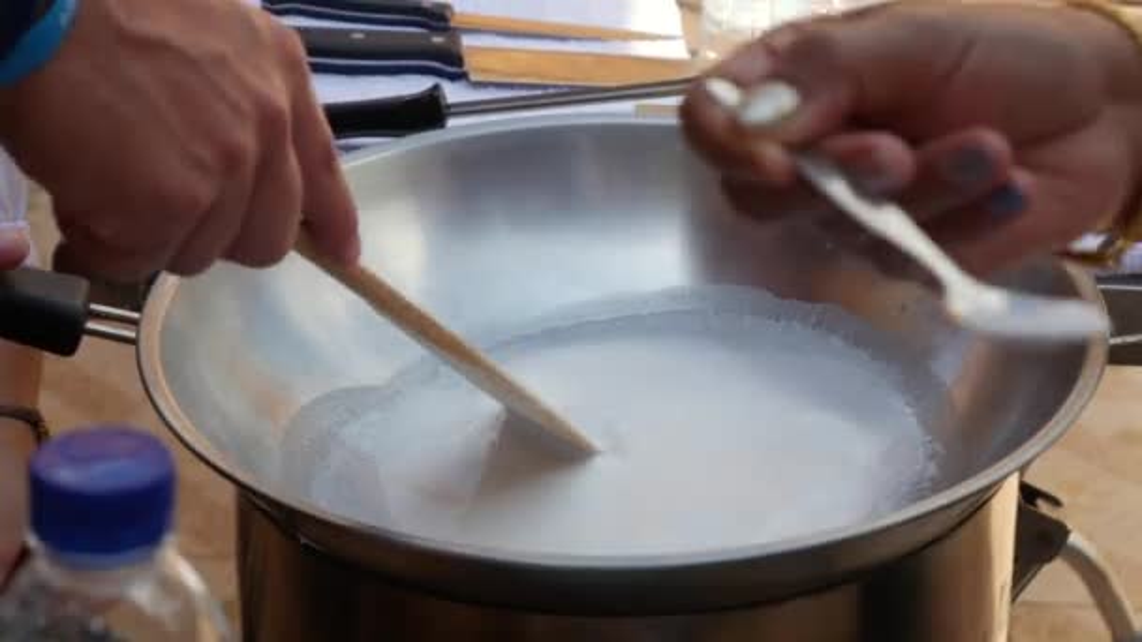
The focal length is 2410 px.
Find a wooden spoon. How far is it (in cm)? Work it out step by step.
Location: (447, 348)
Endpoints: (297, 239), (594, 453)
Apparent size = sqrt((594 - 297)^2 + (453 - 239)^2) = 366 px
Physical size: about 11.2 cm
Depth = focal length * physical size / apparent size = 2410 * 11.2 / 366 = 73.7 cm
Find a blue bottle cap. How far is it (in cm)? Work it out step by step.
Location: (102, 492)
Endpoints: (32, 507), (173, 477)
Apparent size = sqrt((173 - 32)^2 + (507 - 477)^2) = 144 px
Physical size: about 3.2 cm
Depth = focal length * physical size / apparent size = 2410 * 3.2 / 144 = 53.6 cm
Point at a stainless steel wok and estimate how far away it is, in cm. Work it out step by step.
Location: (553, 259)
Endpoints: (147, 312), (1094, 387)
Apparent size = sqrt((1094 - 147)^2 + (387 - 312)^2) = 950 px
Physical size: about 32.7 cm
Depth = focal length * physical size / apparent size = 2410 * 32.7 / 950 = 83.0 cm
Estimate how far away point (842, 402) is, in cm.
80.2
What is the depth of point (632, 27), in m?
1.18
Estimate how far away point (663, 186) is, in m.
0.88
